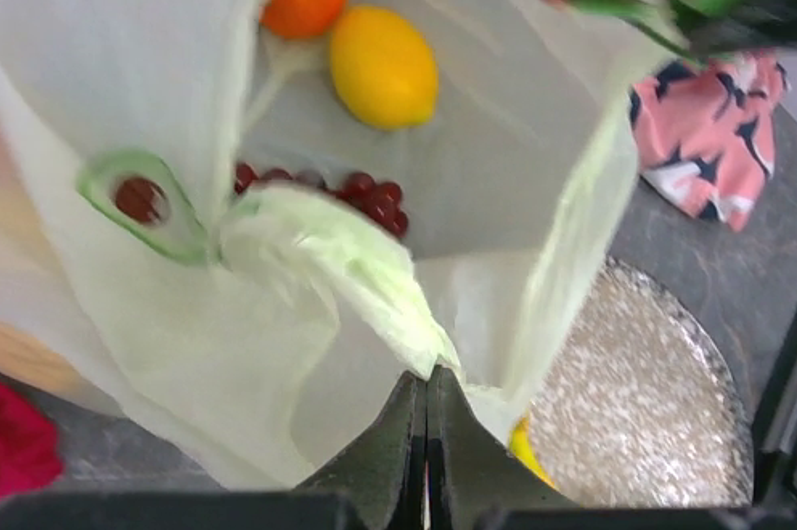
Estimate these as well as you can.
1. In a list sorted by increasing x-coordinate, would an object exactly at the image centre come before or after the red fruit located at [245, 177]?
after
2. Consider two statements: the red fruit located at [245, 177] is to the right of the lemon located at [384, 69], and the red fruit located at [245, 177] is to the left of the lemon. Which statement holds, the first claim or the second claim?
the second claim
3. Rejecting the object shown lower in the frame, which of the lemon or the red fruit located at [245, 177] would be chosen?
the lemon
